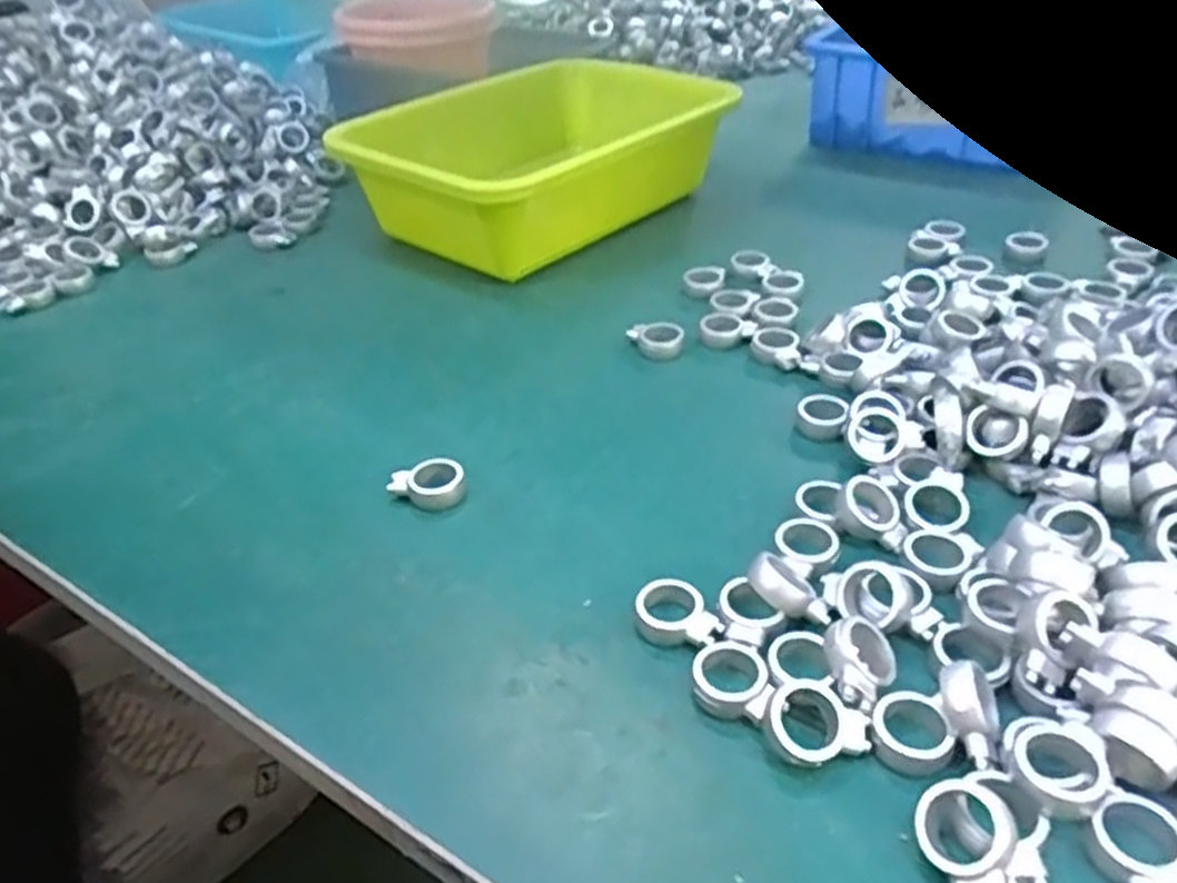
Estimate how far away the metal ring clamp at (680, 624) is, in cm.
32.7
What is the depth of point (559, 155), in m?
0.613
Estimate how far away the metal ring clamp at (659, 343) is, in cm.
49.7
